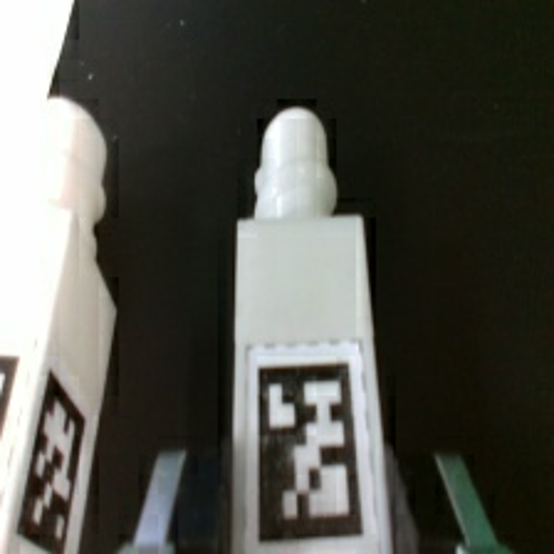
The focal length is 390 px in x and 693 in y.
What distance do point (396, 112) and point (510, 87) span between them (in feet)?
0.149

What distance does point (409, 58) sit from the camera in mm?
155

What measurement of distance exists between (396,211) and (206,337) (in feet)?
0.222

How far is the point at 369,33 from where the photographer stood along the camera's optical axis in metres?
0.159

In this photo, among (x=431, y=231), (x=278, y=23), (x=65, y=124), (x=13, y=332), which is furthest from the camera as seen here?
(x=278, y=23)

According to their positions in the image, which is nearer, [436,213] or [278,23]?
[436,213]

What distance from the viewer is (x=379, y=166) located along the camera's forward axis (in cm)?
13.8

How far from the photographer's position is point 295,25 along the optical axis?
0.523ft

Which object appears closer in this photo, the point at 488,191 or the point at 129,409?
the point at 129,409

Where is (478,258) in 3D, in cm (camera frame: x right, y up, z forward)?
(6.4, 0.3, 12.7)

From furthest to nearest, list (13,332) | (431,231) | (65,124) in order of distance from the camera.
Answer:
(431,231)
(65,124)
(13,332)

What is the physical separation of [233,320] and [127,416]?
0.034 meters

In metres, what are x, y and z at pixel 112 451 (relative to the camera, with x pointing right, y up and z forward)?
(-0.046, -0.028, 0.108)

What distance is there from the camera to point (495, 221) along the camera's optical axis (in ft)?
0.432

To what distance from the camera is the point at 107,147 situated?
13.9cm

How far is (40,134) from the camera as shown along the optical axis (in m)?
0.109

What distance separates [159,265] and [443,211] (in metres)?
0.095

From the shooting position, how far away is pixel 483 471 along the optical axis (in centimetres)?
10.7

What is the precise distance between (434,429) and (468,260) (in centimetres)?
3.6

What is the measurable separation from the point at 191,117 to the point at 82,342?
6.4cm

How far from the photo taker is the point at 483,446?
109mm

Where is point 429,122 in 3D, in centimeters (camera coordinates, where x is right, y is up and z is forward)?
(5.5, 3.1, 14.5)

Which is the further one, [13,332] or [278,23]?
[278,23]
